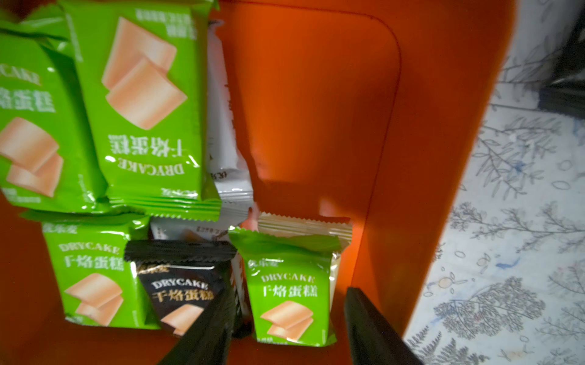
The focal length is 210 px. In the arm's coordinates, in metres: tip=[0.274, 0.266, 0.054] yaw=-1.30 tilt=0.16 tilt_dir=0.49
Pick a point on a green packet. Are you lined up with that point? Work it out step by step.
Green packet: at (104, 298)
Going straight down, the gripper lands at: (291, 282)
Offset right in the picture: about -0.101 m
Offset up in the picture: about -0.013 m
Picture right, in the arm's axes = (cos(yaw), sin(yaw)) = (cos(-1.30), sin(-1.30)) = (0.267, -0.964)
Picture up, in the arm's axes = (-sin(yaw), cos(yaw)) = (0.964, 0.267)
Move = offset right * picture right + offset up * picture up = -0.101 * (0.267, -0.964) + (-0.013) * (0.964, 0.267) = (-0.039, 0.094) m
New position = tip + move = (0.274, 0.266) + (-0.039, 0.094) = (0.235, 0.360) m
Distance to move = sqrt((-0.039)^2 + 0.094^2) = 0.102 m
Lined up (within 0.02 m)? 0.102 >= 0.02, so no
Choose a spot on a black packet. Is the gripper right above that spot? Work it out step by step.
Black packet: at (183, 270)
Going straight down, the gripper lands at: (291, 282)
Offset right in the picture: about -0.051 m
Offset up in the picture: about 0.010 m
Picture right, in the arm's axes = (cos(yaw), sin(yaw)) = (cos(-1.30), sin(-1.30)) = (0.267, -0.964)
Picture up, in the arm's axes = (-sin(yaw), cos(yaw)) = (0.964, 0.267)
Move = offset right * picture right + offset up * picture up = -0.051 * (0.267, -0.964) + 0.010 * (0.964, 0.267) = (-0.004, 0.052) m
New position = tip + move = (0.274, 0.266) + (-0.004, 0.052) = (0.270, 0.318) m
Distance to move = sqrt((-0.004)^2 + 0.052^2) = 0.052 m
Lined up (within 0.02 m)? 0.052 >= 0.02, so no
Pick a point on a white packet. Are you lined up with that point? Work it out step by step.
White packet: at (228, 170)
Going straight down, the gripper lands at: (291, 282)
Offset right in the picture: about -0.033 m
Offset up in the picture: about 0.051 m
Picture right, in the arm's axes = (cos(yaw), sin(yaw)) = (cos(-1.30), sin(-1.30)) = (0.267, -0.964)
Picture up, in the arm's axes = (-sin(yaw), cos(yaw)) = (0.964, 0.267)
Move = offset right * picture right + offset up * picture up = -0.033 * (0.267, -0.964) + 0.051 * (0.964, 0.267) = (0.040, 0.045) m
New position = tip + move = (0.274, 0.266) + (0.040, 0.045) = (0.314, 0.311) m
Distance to move = sqrt(0.040^2 + 0.045^2) = 0.060 m
Lined up (within 0.02 m)? 0.060 >= 0.02, so no
